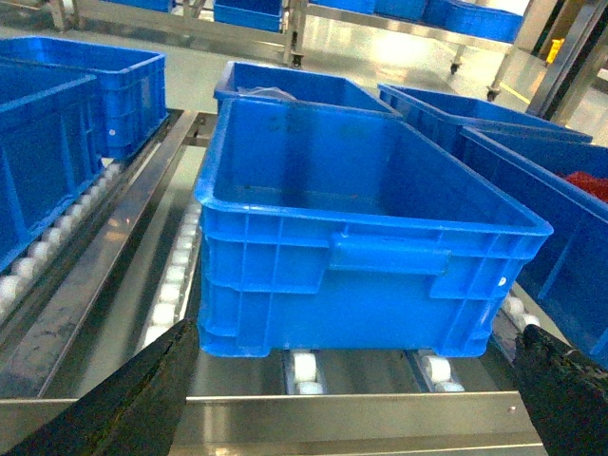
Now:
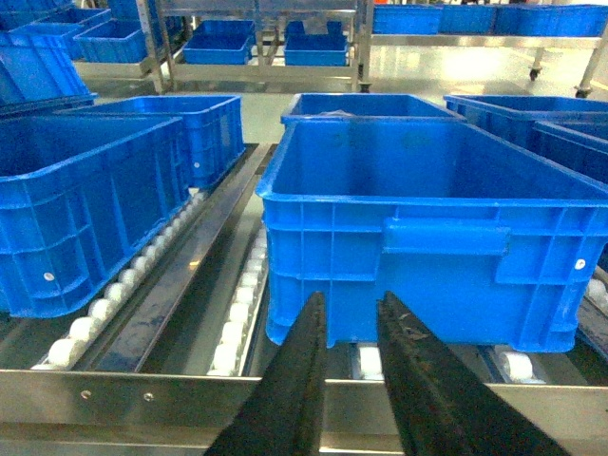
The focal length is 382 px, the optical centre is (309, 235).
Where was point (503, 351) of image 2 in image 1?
[427, 355]
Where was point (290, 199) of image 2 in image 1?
[234, 210]
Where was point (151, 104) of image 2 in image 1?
[52, 47]
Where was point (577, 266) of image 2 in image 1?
[499, 283]
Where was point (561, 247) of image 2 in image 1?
[489, 266]
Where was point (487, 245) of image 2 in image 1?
[428, 265]
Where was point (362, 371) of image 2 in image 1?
[297, 379]
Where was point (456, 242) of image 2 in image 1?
[400, 262]
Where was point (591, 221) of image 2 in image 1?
[517, 246]
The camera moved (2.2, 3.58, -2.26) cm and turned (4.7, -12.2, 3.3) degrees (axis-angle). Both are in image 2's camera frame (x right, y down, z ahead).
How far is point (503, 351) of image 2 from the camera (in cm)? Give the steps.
In image 1: (427, 355)
Lens distortion: small
Corrected for the turn = (427, 355) rotated by (-4.7, 12.2, -3.3) degrees = (538, 394)
Shift in y = 394 - 351 = 43 px
Pixels from centre = 394 - 235 = 159 px
Depth = (focal length * move down - pixels from centre * move ahead) / shift = (382 * 3.58 - 159 * (-2.26)) / 43 = (1367.56 - (-359.34)) / 43 = 1726.9 / 43 = 40.2 cm
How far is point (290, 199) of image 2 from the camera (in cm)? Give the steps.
In image 1: (234, 210)
Lens distortion: small
Corrected for the turn = (234, 210) rotated by (-4.7, 12.2, -3.3) degrees = (316, 244)
Shift in y = 244 - 199 = 45 px
Pixels from centre = 244 - 235 = 9 px
Depth = (focal length * move down - pixels from centre * move ahead) / shift = (382 * 3.58 - 9 * (-2.26)) / 45 = (1367.56 - (-20.34)) / 45 = 1387.9 / 45 = 30.8 cm
